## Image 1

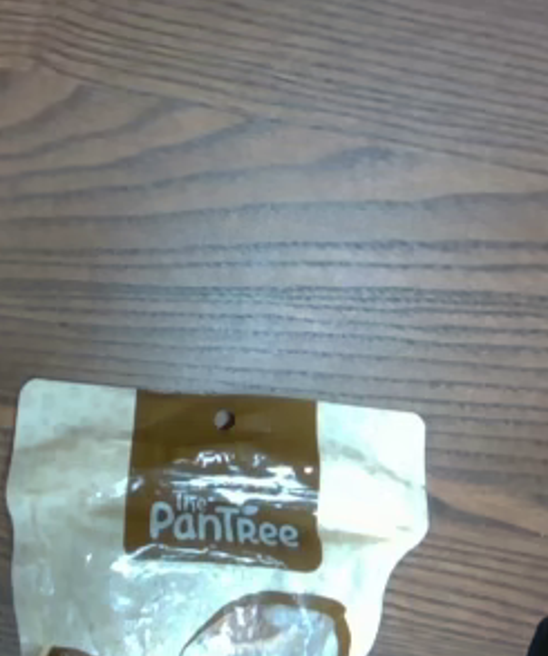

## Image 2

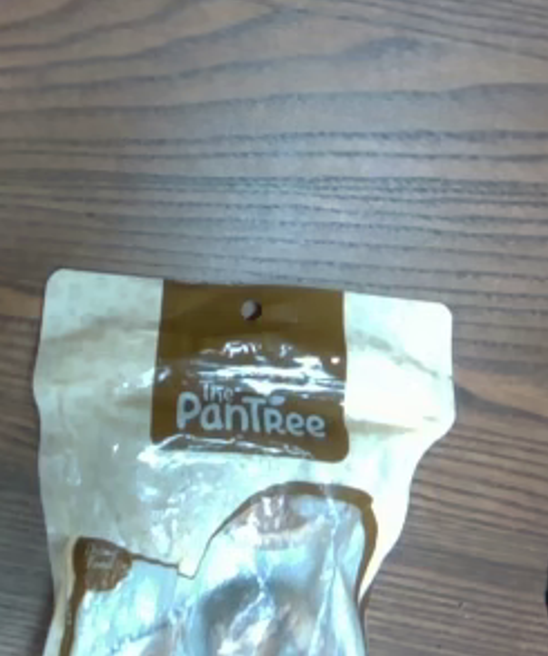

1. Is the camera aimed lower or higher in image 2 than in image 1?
Lower.
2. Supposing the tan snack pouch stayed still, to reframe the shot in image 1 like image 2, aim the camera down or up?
Down.
